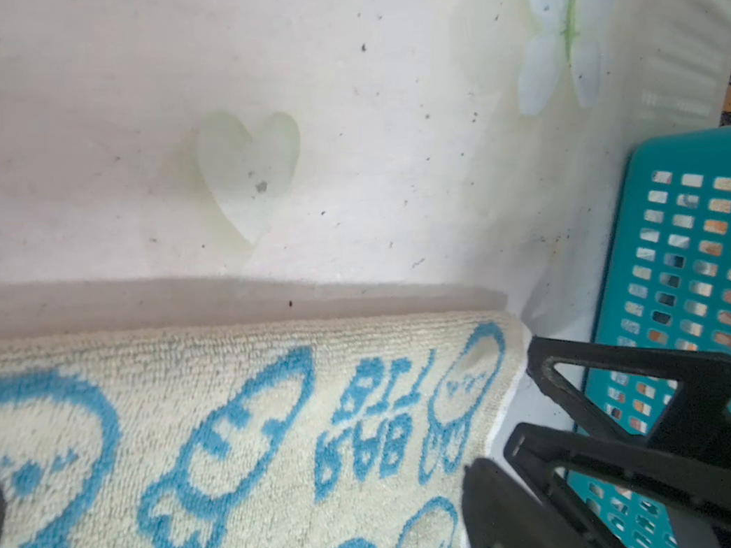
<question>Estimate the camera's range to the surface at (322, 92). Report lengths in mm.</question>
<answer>131 mm</answer>
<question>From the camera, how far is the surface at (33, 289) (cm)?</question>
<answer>8.2 cm</answer>
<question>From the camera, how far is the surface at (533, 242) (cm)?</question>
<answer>26.2 cm</answer>
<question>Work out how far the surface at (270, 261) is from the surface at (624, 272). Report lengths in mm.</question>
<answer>274 mm</answer>
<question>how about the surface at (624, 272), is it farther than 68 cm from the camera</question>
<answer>no</answer>
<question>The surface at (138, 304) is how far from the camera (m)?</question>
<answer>0.102 m</answer>
